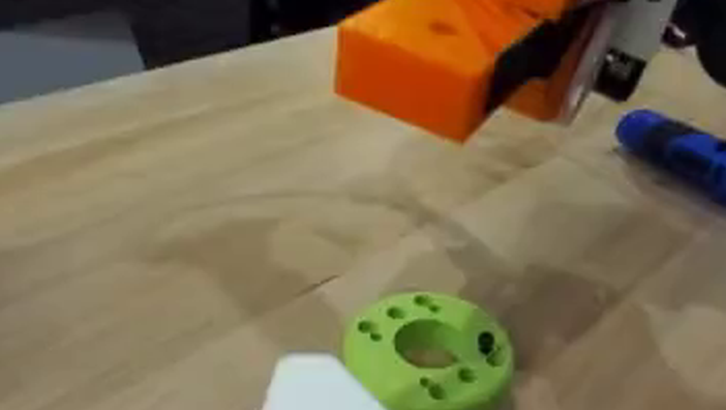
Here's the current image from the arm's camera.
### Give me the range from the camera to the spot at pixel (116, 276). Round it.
0.45 m

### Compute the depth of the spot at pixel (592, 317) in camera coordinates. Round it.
0.44 m

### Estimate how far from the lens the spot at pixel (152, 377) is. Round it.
0.38 m

